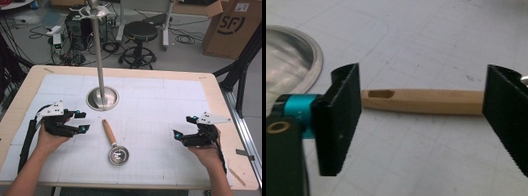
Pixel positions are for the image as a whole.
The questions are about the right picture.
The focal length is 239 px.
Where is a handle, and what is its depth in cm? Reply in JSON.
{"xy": [425, 101], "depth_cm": 20.0}
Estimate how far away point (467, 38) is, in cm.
31.2
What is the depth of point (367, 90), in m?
0.21
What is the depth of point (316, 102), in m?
0.08
